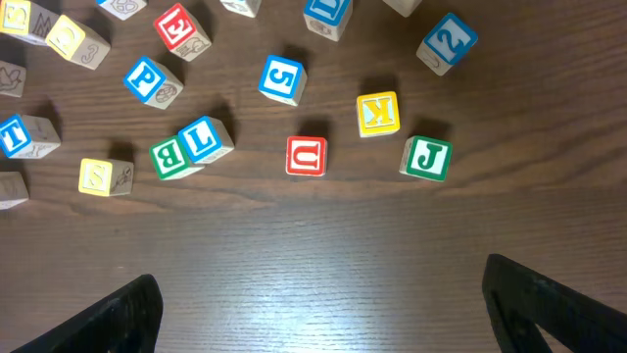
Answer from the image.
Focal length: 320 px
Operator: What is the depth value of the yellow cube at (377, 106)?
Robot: It's about 0.244 meters away.
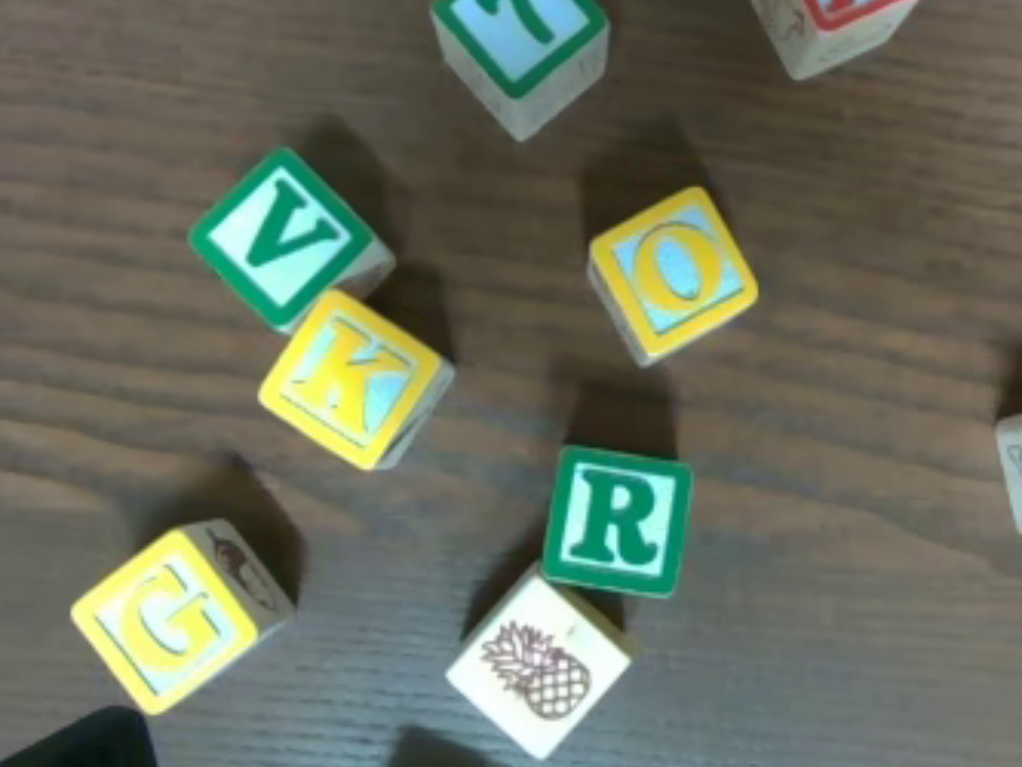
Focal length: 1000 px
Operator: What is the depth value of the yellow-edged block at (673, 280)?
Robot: It's about 0.224 meters away.
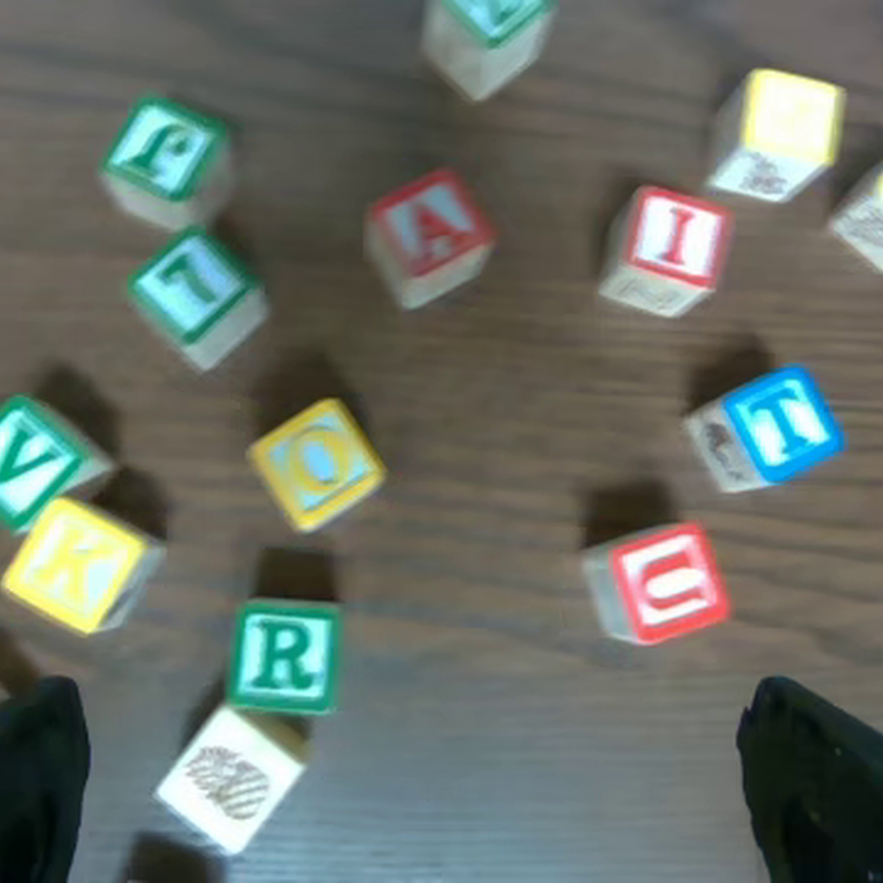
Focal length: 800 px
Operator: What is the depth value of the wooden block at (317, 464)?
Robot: It's about 0.239 meters away.
